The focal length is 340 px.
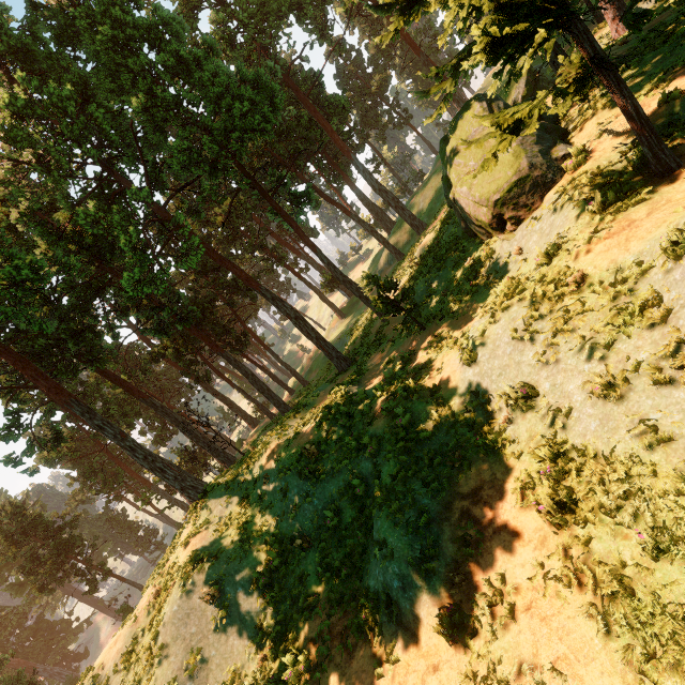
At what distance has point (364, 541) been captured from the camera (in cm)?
991

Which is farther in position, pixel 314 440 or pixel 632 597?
pixel 314 440

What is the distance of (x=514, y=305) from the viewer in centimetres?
844

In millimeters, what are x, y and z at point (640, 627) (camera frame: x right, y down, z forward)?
(3665, 3507, 4211)

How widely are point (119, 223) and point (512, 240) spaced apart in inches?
677

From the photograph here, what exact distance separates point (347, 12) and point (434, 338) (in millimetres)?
44392

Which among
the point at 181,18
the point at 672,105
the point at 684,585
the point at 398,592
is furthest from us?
the point at 181,18

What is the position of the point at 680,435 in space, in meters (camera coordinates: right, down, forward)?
(4.75, 1.30, 4.82)

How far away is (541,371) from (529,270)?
388 centimetres

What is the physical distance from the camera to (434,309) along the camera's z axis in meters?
15.2

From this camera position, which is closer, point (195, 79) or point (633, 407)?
point (633, 407)

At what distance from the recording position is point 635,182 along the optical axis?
7.84 meters

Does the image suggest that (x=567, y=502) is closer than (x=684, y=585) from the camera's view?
No

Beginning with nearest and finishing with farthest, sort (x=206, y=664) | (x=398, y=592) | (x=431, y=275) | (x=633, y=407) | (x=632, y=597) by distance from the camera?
(x=632, y=597) → (x=633, y=407) → (x=398, y=592) → (x=206, y=664) → (x=431, y=275)

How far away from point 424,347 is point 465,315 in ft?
6.59

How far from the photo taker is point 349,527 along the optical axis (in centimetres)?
1077

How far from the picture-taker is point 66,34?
1667cm

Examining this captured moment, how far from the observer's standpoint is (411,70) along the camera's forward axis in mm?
67750

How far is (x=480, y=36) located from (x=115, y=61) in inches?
758

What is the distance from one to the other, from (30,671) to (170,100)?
76221 mm

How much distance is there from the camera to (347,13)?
38.2m

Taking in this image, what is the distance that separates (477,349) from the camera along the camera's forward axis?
9141mm

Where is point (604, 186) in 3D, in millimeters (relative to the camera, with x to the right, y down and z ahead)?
(6363, -3787, 8328)
